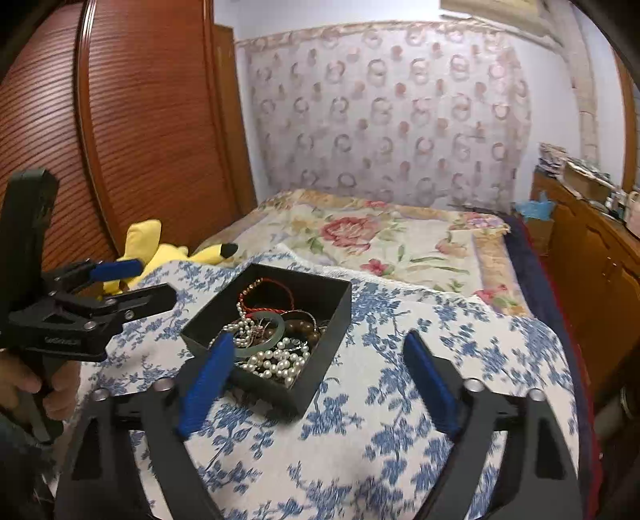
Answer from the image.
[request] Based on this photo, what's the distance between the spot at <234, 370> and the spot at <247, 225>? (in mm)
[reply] around 1021 millimetres
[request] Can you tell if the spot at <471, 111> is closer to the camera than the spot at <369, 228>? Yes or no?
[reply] no
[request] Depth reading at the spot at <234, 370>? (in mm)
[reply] around 178 millimetres
